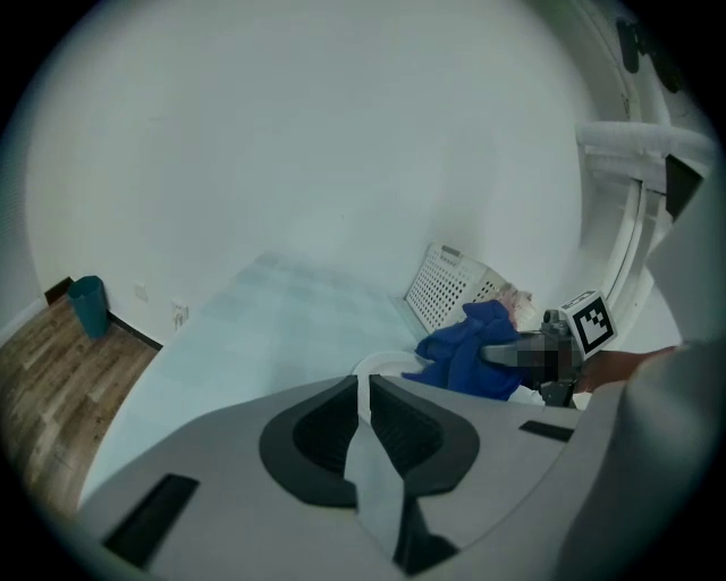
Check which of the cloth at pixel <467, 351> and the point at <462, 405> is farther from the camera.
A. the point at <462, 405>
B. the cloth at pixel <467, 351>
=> B. the cloth at pixel <467, 351>
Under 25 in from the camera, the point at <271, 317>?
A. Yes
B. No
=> A. Yes
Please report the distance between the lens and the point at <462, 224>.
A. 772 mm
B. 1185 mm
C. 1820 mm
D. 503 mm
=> D. 503 mm
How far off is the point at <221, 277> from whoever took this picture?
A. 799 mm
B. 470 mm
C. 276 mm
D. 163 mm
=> B. 470 mm
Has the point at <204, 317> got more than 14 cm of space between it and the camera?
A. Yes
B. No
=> A. Yes
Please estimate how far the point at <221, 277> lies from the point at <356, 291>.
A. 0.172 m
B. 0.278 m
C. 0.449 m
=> C. 0.449 m
